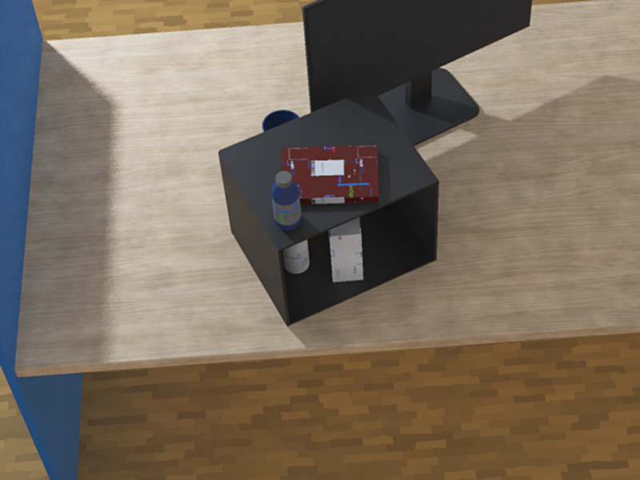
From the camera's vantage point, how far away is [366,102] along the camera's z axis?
290.8 centimetres

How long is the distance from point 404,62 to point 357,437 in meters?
0.966

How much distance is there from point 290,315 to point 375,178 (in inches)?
13.92

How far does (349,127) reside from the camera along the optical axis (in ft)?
9.414

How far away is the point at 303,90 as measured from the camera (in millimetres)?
3292

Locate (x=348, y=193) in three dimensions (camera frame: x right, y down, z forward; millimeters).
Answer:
(55, -90, 2749)

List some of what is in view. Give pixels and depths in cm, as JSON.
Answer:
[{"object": "book", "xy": [334, 173], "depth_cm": 278.0}, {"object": "monitor", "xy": [403, 54], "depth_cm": 305.6}]

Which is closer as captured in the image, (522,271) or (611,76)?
(522,271)

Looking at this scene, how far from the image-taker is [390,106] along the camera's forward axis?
127.49 inches

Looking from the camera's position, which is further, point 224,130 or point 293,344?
point 224,130

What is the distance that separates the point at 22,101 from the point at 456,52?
0.961 m

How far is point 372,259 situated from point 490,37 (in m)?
0.588

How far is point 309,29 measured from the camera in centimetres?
284.4

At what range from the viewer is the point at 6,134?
295.6 cm

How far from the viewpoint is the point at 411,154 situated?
281.9 cm

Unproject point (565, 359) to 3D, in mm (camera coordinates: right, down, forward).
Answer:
(617, 301, 3598)

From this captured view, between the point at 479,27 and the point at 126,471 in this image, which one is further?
the point at 126,471

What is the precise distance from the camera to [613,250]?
2.982 m
